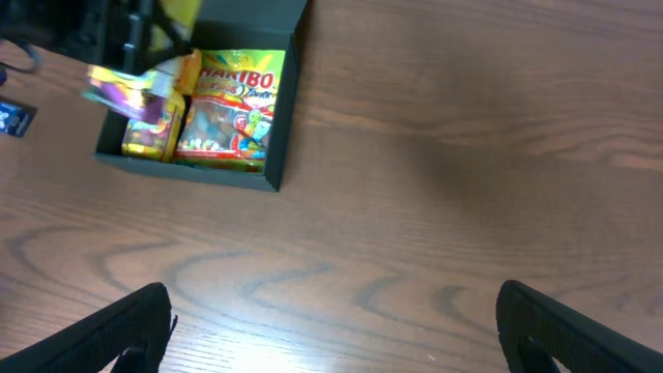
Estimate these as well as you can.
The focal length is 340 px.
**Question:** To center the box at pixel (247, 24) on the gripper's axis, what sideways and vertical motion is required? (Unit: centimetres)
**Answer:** left 10 centimetres and up 8 centimetres

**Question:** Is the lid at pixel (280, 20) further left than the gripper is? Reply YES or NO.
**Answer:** YES

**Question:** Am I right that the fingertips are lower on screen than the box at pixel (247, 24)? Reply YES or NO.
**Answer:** YES

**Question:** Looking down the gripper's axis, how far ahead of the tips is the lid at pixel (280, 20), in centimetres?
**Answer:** 38 centimetres

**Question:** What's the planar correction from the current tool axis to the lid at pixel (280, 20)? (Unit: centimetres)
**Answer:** left 6 centimetres and up 8 centimetres

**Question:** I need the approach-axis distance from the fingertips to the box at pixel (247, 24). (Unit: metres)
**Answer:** 0.37 metres

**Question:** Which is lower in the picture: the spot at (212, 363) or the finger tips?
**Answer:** the spot at (212, 363)

